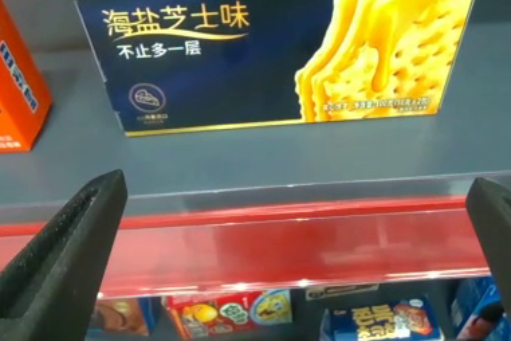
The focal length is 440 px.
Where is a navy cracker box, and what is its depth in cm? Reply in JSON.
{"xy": [248, 47], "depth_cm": 24.0}
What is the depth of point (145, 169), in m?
0.259
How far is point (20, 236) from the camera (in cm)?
22.9
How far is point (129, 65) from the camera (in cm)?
24.5
